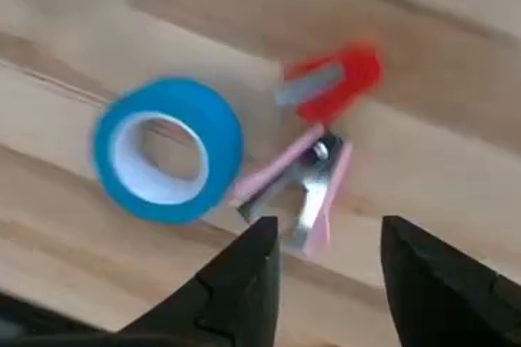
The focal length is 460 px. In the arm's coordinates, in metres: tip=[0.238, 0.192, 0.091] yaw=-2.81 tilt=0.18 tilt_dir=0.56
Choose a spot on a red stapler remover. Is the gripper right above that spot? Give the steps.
Red stapler remover: at (330, 79)
Where the gripper would land: (359, 110)
Gap right in the image ≈ -0.012 m
Gap up in the image ≈ 0.015 m
Image right, in the arm's axes = (cos(yaw), sin(yaw)) = (cos(-2.81), sin(-2.81)) = (-0.946, -0.326)
Image up, in the arm's axes = (-sin(yaw), cos(yaw)) = (0.326, -0.946)
Move = gap right × image right + gap up × image up = -0.012 × (-0.946, -0.326) + 0.015 × (0.326, -0.946) = (0.016, -0.010) m
Target = tip + move = (0.238, 0.192) + (0.016, -0.010) = (0.254, 0.182) m
Distance to move = √(0.016² + (-0.010)²) = 0.019 m
Lined up (within 0.02 m)? 0.019 < 0.02, so yes
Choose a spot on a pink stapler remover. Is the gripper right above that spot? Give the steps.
Pink stapler remover: at (306, 189)
Where the gripper would land: (359, 110)
Gap right in the image ≈ -0.021 m
Gap up in the image ≈ -0.037 m
Image right, in the arm's axes = (cos(yaw), sin(yaw)) = (cos(-2.81), sin(-2.81)) = (-0.946, -0.326)
Image up, in the arm's axes = (-sin(yaw), cos(yaw)) = (0.326, -0.946)
Move = gap right × image right + gap up × image up = -0.021 × (-0.946, -0.326) + (-0.037) × (0.326, -0.946) = (0.008, 0.042) m
Target = tip + move = (0.238, 0.192) + (0.008, 0.042) = (0.246, 0.234) m
Distance to move = √(0.008² + 0.042²) = 0.043 m
Lined up (within 0.02 m)? 0.043 ≥ 0.02, so no
